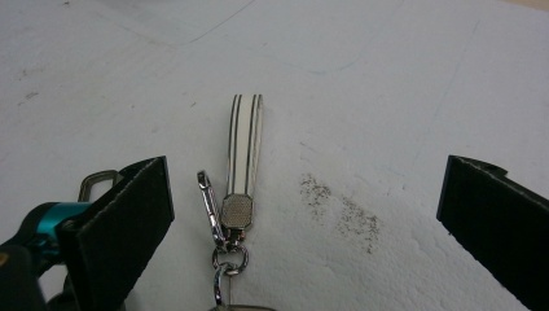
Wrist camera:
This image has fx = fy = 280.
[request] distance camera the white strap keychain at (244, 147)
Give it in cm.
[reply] 16.4 cm.
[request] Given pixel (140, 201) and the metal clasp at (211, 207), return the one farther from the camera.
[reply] The metal clasp at (211, 207) is the more distant one.
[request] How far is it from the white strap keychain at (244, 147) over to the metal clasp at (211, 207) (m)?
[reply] About 0.039 m apart.
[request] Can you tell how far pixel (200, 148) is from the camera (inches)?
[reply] Maybe 7.0 in.
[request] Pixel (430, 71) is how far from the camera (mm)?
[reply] Maybe 216 mm.
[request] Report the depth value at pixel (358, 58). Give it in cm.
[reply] Roughly 22.8 cm.
